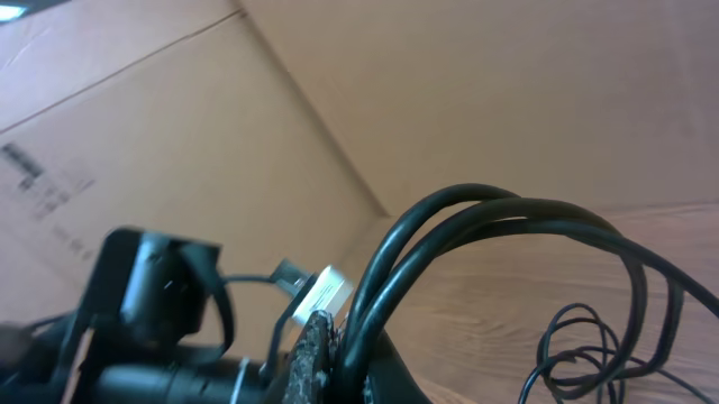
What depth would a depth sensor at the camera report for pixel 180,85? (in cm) 76.2 cm
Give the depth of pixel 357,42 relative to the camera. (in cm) 68.1 cm
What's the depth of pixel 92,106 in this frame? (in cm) 66.2 cm
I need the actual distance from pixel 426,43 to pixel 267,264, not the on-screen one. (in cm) 60.4 cm
